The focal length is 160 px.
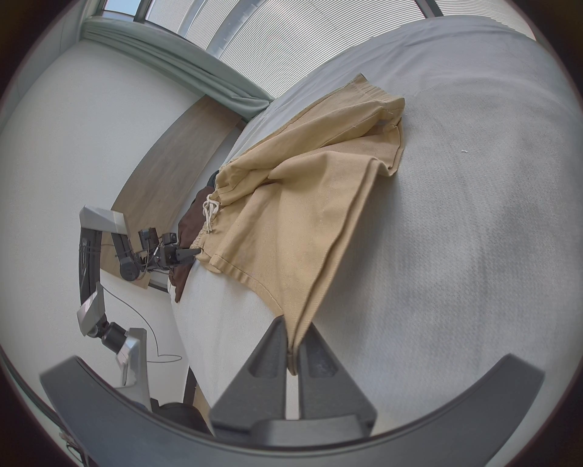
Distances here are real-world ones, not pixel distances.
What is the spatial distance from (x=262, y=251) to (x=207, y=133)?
128.0cm

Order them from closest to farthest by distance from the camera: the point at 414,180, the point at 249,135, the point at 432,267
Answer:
1. the point at 432,267
2. the point at 414,180
3. the point at 249,135

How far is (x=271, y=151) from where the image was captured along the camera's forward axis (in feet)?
0.595

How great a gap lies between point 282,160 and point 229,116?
54.62 inches

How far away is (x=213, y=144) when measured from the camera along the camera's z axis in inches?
40.20

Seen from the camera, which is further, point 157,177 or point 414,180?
point 157,177

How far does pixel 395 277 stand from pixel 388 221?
3.9cm

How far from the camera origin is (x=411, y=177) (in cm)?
9.7

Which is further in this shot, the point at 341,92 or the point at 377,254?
the point at 341,92

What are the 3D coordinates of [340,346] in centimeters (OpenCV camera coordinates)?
(3.2, 7.3, 8.6)

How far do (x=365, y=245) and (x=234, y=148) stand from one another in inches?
41.82

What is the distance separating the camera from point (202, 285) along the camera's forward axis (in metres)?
0.306

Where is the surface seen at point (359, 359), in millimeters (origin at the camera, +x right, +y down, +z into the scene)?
(41, 75, 74)

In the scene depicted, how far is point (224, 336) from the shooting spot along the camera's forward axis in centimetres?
17.9

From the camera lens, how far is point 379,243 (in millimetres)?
99

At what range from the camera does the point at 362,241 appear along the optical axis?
4.28 inches

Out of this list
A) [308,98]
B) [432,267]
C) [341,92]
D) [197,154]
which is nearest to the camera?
[432,267]

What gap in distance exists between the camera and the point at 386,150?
110 mm

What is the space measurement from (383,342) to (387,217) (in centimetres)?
8.1

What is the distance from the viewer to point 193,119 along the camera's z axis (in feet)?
2.975

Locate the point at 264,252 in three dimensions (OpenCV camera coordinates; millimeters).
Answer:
(-28, 20, 165)

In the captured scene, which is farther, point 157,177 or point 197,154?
point 197,154

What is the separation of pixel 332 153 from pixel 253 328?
0.592 ft
